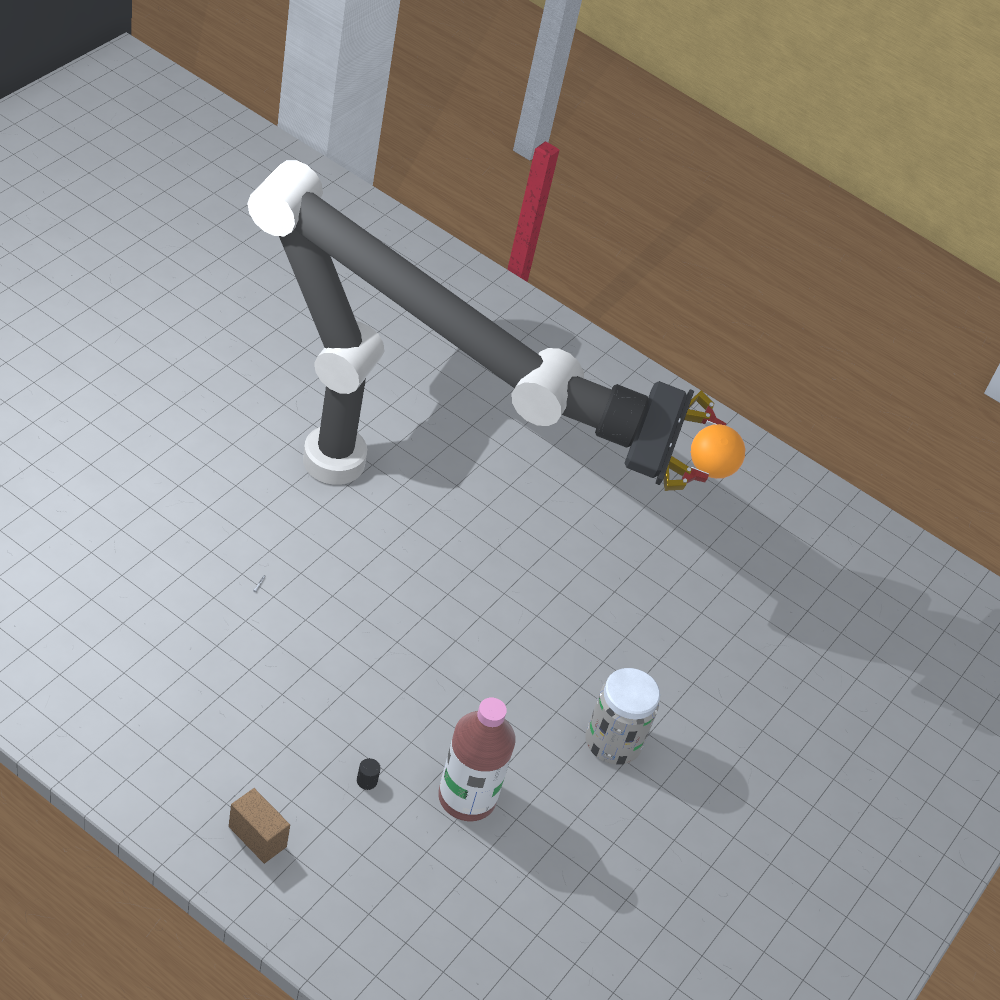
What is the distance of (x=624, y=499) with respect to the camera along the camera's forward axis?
2434mm

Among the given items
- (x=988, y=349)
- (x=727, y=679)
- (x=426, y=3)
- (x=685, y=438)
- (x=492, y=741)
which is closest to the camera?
(x=492, y=741)

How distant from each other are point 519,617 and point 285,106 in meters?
1.691

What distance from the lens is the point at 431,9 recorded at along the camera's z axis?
4659 mm

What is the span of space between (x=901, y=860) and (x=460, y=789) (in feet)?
1.767

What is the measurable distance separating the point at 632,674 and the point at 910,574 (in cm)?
53.0

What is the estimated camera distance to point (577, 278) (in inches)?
159.72

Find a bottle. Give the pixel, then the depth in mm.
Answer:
[477, 762], 1971 mm

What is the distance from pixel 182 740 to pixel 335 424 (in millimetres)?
465

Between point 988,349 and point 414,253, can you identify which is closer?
point 414,253

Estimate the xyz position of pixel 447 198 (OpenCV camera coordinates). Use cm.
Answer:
(-12.1, -69.7, 416.5)

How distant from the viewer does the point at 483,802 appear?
6.674 ft

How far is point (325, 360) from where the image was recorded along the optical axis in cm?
221.3

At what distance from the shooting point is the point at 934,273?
4290 mm

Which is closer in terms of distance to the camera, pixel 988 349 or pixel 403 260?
pixel 403 260

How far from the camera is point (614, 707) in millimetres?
2072

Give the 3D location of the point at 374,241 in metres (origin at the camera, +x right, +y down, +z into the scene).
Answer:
(-0.146, -0.300, 2.089)

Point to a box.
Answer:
(259, 825)

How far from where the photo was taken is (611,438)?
2.072m
